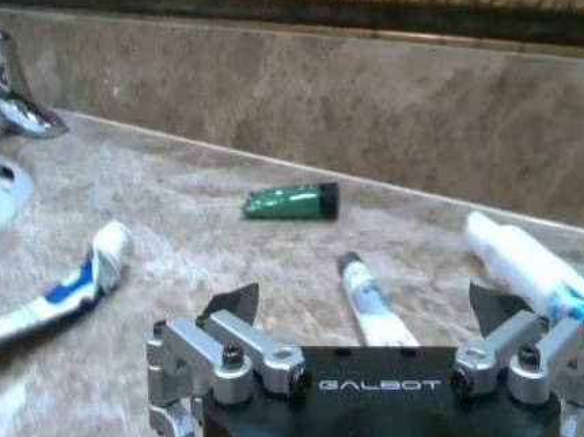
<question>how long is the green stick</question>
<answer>9.6cm</answer>
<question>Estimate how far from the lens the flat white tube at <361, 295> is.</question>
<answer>33.0cm</answer>
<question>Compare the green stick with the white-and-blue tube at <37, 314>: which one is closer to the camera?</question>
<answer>the white-and-blue tube</answer>
